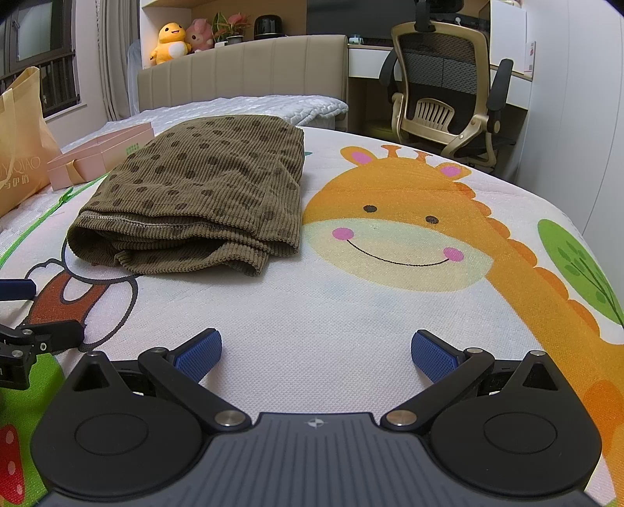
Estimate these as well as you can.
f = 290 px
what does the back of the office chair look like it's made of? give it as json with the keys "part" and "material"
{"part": "chair back", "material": "mesh"}

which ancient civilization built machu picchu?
the inca

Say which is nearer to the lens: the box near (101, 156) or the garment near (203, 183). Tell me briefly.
Looks like the garment.

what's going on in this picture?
a gripper is hovering over a cartoon-print mat with a folded brown spotted garment on it, in a room with a bed, a desk and an office chair.

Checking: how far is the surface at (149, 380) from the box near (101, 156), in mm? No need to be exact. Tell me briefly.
Roughly 528 millimeters.

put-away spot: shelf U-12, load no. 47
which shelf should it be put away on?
shelf U-12

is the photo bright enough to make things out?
yes, it's evenly lit and things are easy to make out.

